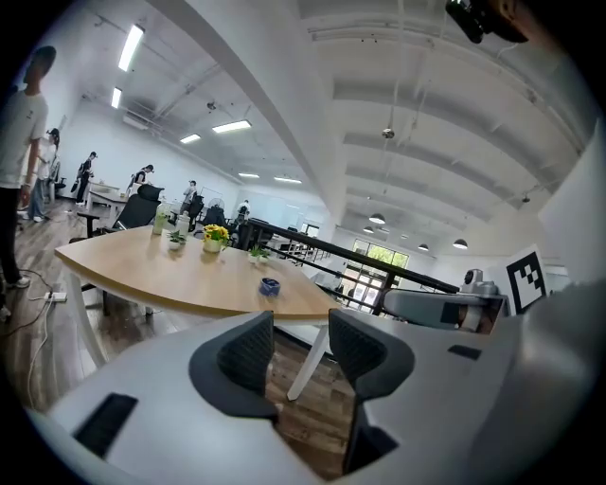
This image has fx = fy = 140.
Tell me which of the spot at pixel column 352, row 367 and the spot at pixel column 343, row 146 sits nearer to the lens. the spot at pixel column 352, row 367
Tell me which of the spot at pixel column 431, row 185 and the spot at pixel column 370, row 140 sits nearer to the lens. the spot at pixel column 370, row 140
Tell me which of the spot at pixel column 190, row 311 and the spot at pixel column 284, row 218 sits nearer to the lens. the spot at pixel column 190, row 311
